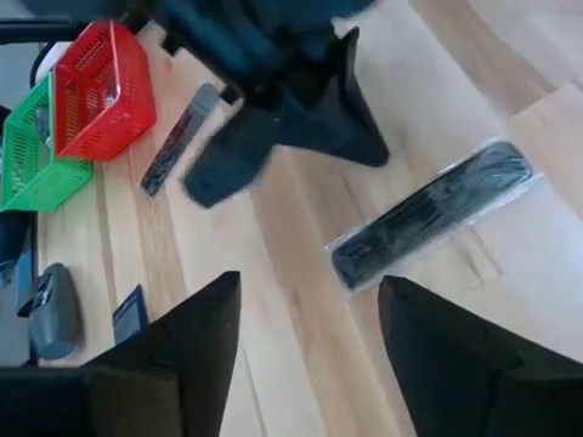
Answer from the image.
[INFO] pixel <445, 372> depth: 7.4 cm.
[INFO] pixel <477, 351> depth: 6.5 cm.
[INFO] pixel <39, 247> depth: 48.8 cm.
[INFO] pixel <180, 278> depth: 34.2 cm.
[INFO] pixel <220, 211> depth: 33.6 cm.
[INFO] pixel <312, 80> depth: 20.1 cm.
